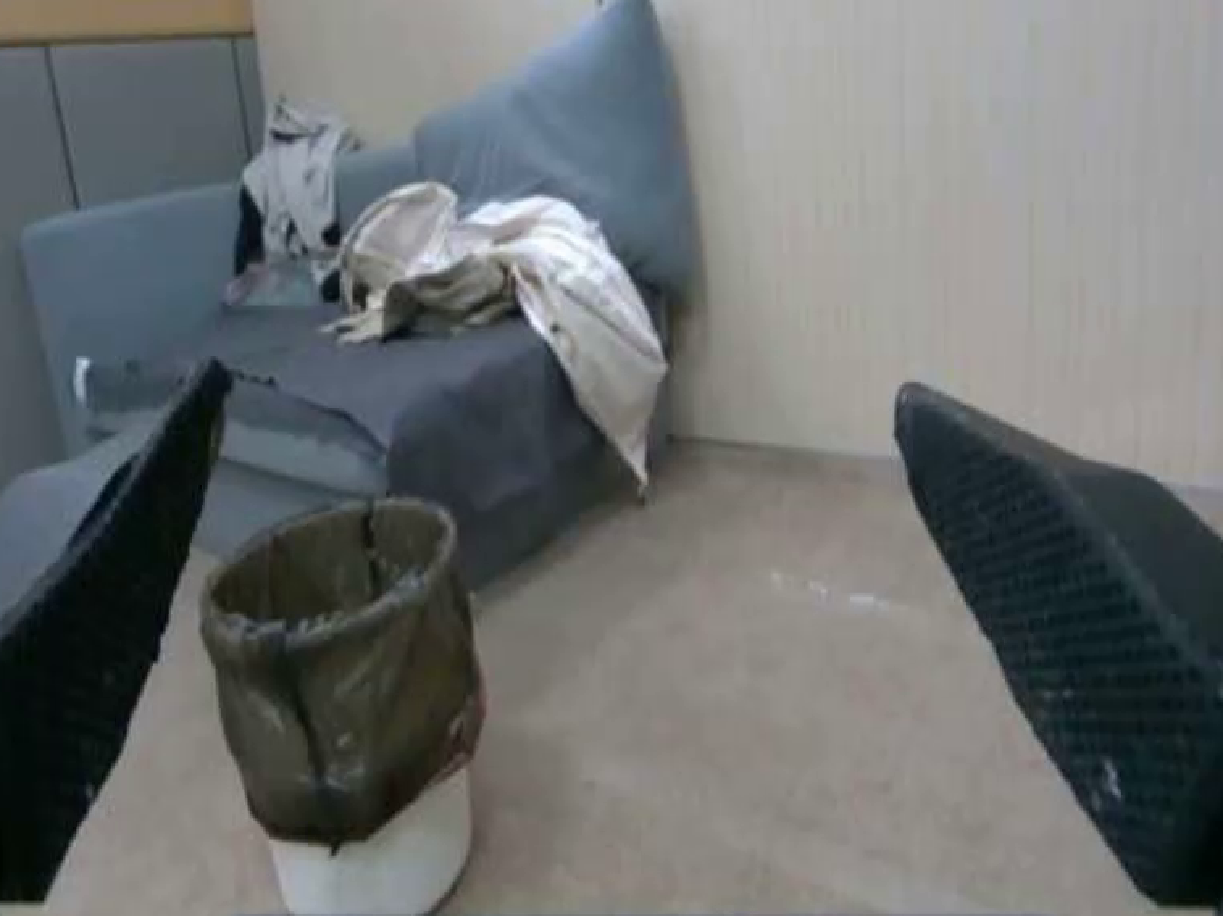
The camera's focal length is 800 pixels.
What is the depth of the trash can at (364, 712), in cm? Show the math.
Physical size ≈ 22.4 cm
Opposite edges: (224, 739), (481, 691)
Apparent size = sqrt((481 - 224)^2 + (739 - 691)^2) = 261 px
Depth = focal length * physical size / apparent size = 800 * 22.4 / 261 = 68.7 cm
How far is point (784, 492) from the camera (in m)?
1.382
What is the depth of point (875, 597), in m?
1.054
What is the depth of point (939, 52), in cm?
123.1
